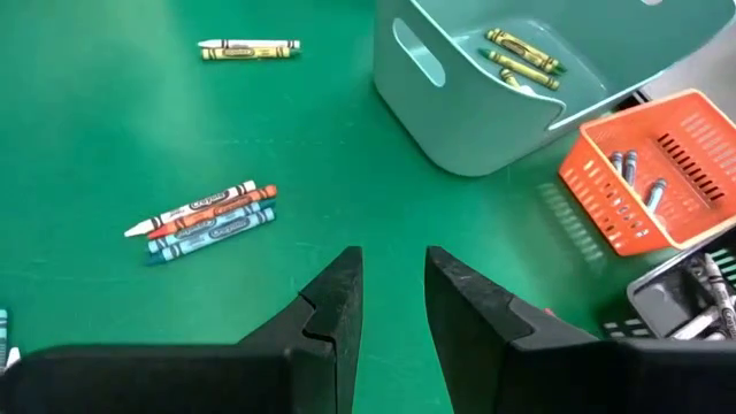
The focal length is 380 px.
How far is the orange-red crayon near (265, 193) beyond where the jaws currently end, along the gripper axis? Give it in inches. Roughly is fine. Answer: 7 inches from the fingertips.
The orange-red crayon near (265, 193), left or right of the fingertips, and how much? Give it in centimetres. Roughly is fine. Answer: Should be 9 centimetres to the left.
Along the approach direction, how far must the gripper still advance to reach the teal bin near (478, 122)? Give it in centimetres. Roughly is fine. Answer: That'd be 15 centimetres.
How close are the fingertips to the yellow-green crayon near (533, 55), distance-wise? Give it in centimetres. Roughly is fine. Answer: Distance is 38 centimetres.
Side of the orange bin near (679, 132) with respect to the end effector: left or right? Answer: From what I can see, right.
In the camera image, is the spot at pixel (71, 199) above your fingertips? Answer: Yes.
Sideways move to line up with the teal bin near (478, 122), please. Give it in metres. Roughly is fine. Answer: Best guess: 0.06 metres to the right.
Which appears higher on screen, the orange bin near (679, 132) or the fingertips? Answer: In the picture, the orange bin near (679, 132) appears higher than the fingertips.
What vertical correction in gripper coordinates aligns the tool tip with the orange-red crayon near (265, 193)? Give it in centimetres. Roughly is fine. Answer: The gripper should go 4 centimetres down.
